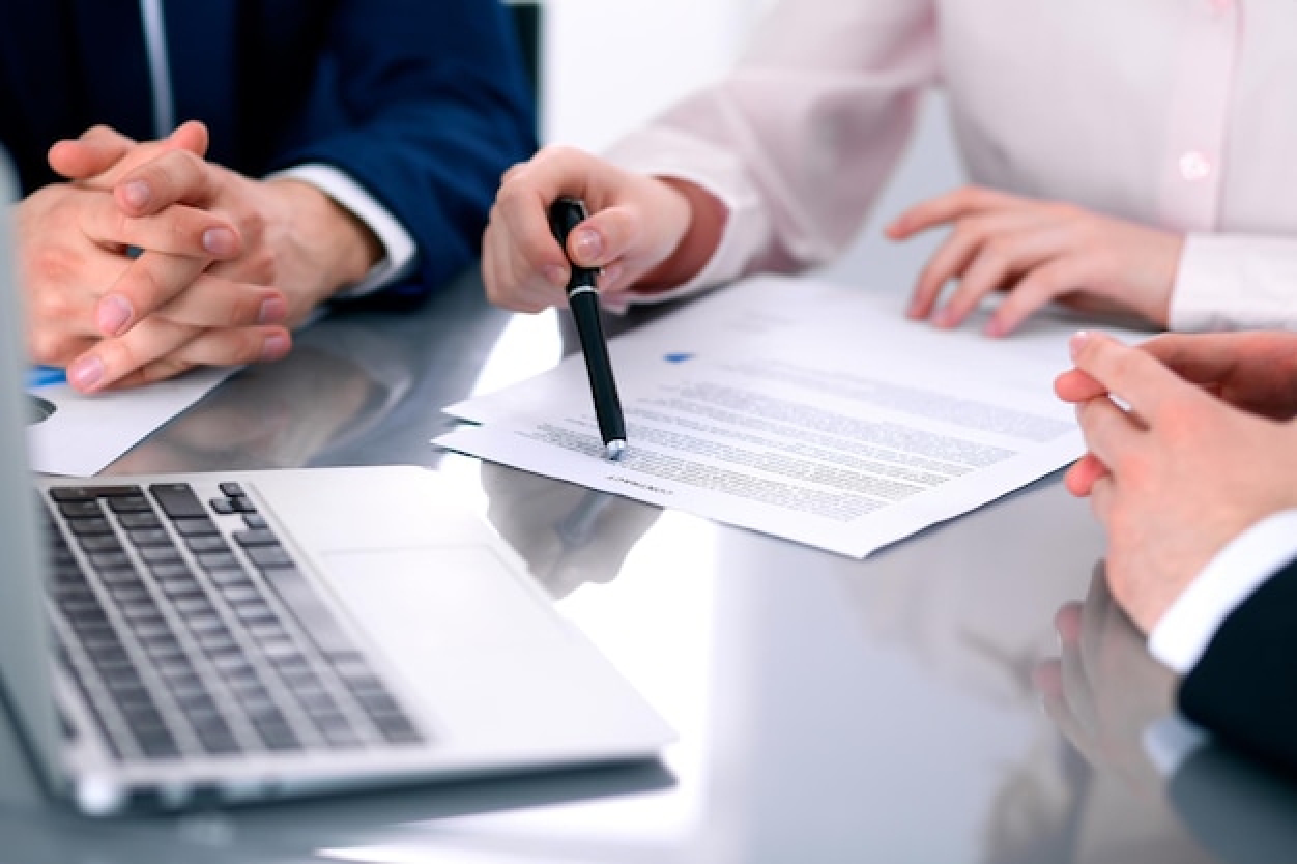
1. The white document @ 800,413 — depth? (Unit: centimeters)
About 101.0 centimetres
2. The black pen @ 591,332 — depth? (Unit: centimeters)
About 100.6 centimetres
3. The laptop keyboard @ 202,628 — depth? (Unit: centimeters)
About 77.4 centimetres
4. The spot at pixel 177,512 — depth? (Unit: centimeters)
About 86.1 centimetres
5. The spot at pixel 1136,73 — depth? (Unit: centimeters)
About 126.1 centimetres
